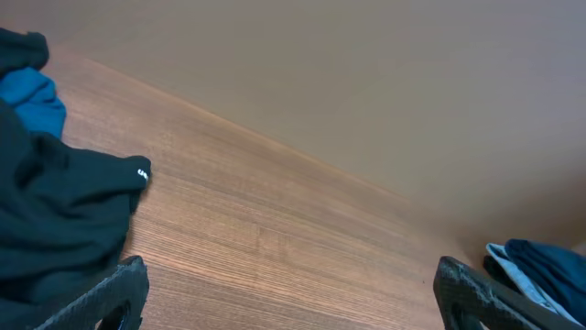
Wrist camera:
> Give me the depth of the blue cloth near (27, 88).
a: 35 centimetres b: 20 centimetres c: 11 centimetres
a
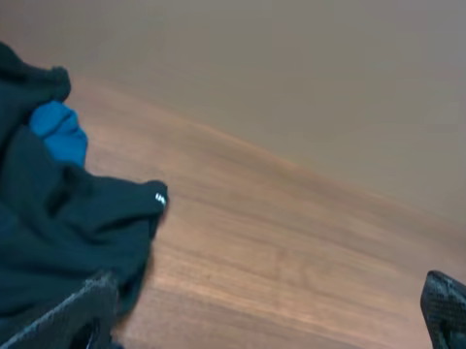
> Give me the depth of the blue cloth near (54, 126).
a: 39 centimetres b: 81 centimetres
a
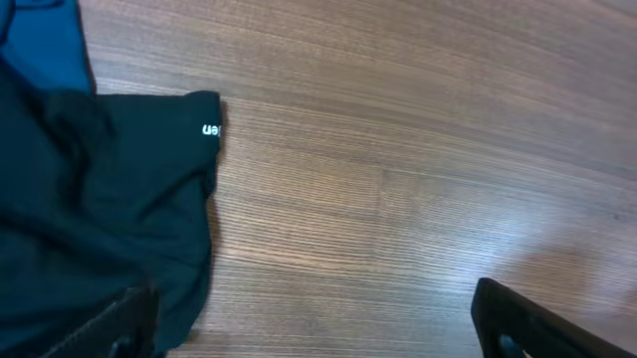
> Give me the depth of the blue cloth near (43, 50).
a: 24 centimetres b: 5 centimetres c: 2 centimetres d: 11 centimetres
a
